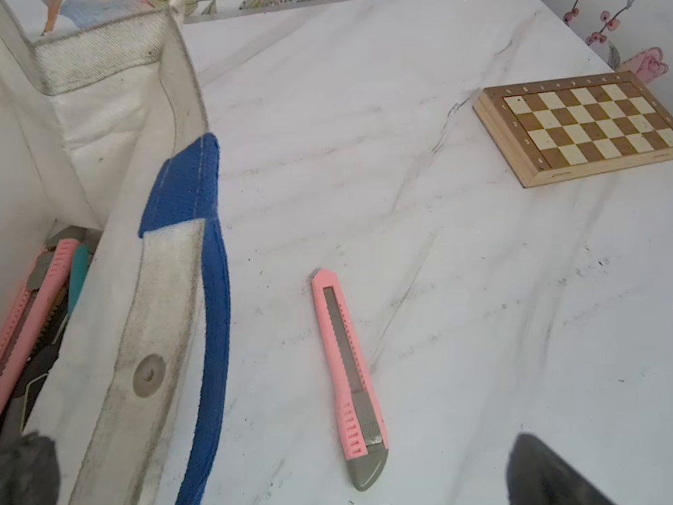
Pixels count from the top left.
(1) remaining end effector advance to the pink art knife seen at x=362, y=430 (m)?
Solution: About 0.168 m
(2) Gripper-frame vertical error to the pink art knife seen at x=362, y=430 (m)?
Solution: Down by 0.204 m
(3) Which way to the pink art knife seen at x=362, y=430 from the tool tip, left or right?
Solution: Right
